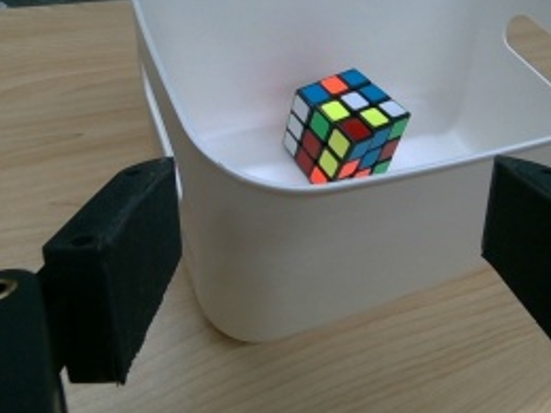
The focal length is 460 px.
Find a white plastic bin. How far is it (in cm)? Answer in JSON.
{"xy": [274, 5], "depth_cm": 29.5}
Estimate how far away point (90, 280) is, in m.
0.068
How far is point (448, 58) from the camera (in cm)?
36.8
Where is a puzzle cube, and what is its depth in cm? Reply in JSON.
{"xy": [348, 121], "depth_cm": 28.7}
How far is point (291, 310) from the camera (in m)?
0.216
